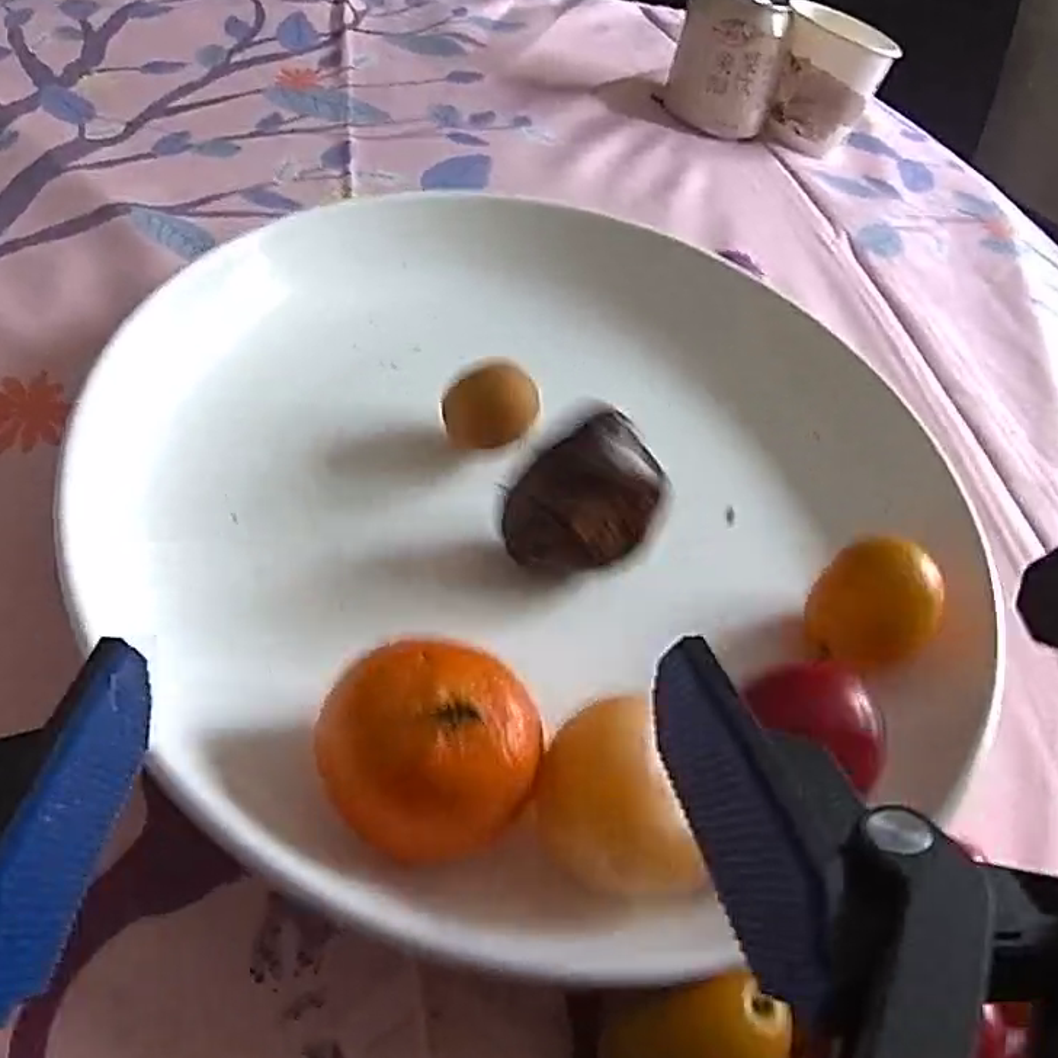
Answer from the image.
<question>Would the small yellow-orange kumquat seen at <875, 603> have to shift right in the image to move horizontally toward the ribbed orange mandarin seen at <429, 749>?</question>
<answer>No.</answer>
<question>If you numbered the dark brown chestnut seen at <582, 509> and the small yellow-orange kumquat seen at <875, 603> from left to right, which would get number 1: the small yellow-orange kumquat seen at <875, 603> or the dark brown chestnut seen at <582, 509>?</question>
<answer>The dark brown chestnut.</answer>
<question>If a scanner read this picture from top to bottom, which of the ribbed orange mandarin seen at <429, 749> or the dark brown chestnut seen at <582, 509> would get scanned last?</question>
<answer>The ribbed orange mandarin.</answer>
<question>To look directly at the round white ceramic plate seen at <269, 346>, should a person facing the camera head-on turn left or right?</question>
<answer>Right.</answer>
